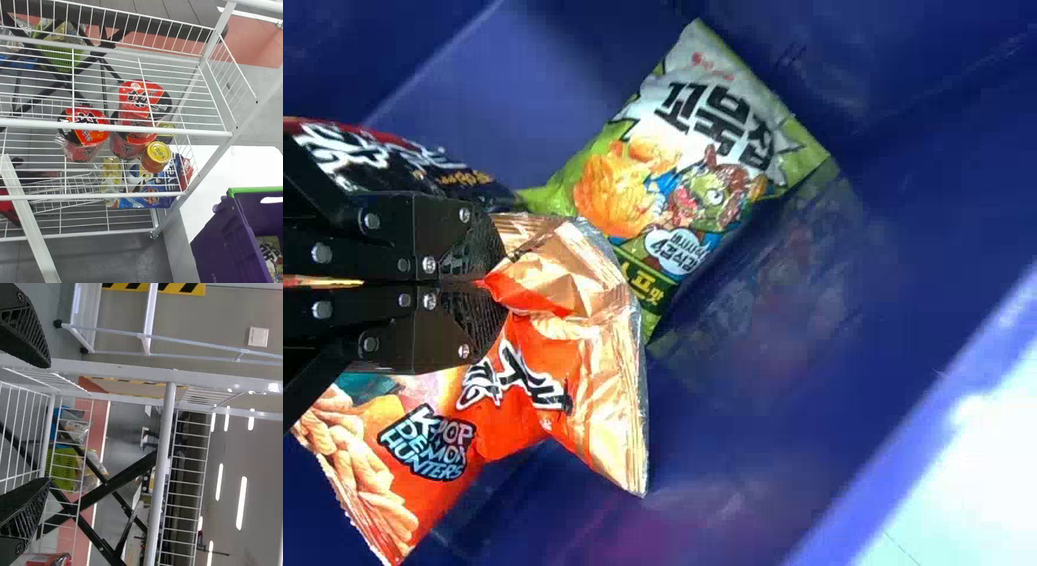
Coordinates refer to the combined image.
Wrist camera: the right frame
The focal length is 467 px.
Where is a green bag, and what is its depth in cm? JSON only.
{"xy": [694, 177], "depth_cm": 35.6}
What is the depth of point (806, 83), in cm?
36.1
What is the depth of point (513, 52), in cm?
39.2
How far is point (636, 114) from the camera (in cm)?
36.3
